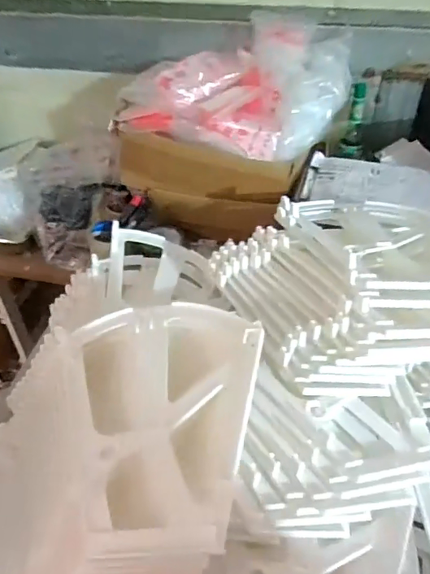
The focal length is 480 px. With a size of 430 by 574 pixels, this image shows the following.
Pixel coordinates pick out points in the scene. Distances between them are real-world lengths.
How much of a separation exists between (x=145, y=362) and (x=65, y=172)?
26.27 inches

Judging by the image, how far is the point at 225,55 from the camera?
879 millimetres

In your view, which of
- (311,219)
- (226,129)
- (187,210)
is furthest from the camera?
(187,210)

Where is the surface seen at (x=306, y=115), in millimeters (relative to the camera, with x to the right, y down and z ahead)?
(155, -292, 815)

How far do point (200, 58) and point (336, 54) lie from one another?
252 millimetres

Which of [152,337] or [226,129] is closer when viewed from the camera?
[152,337]

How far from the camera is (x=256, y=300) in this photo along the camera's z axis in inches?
23.87

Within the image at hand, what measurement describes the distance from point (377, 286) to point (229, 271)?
0.645 ft

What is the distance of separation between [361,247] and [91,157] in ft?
2.136

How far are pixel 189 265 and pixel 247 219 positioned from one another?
0.637ft

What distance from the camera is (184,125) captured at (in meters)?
0.782

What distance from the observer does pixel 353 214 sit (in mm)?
698

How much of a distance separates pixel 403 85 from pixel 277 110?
0.285 meters

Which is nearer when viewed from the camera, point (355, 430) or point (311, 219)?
point (355, 430)

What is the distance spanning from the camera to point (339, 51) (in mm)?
890

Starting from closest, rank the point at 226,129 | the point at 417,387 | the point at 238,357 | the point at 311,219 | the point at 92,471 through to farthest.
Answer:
the point at 92,471
the point at 238,357
the point at 417,387
the point at 311,219
the point at 226,129

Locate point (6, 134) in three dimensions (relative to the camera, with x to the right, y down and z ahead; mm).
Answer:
(-535, -390, 1231)

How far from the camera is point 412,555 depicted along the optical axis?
473 mm

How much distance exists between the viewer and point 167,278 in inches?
27.91

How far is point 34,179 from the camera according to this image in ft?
3.176

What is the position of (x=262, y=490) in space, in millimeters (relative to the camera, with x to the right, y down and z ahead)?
(45, 190, 446)

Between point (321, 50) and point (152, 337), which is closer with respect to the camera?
point (152, 337)

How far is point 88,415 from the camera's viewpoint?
427 mm
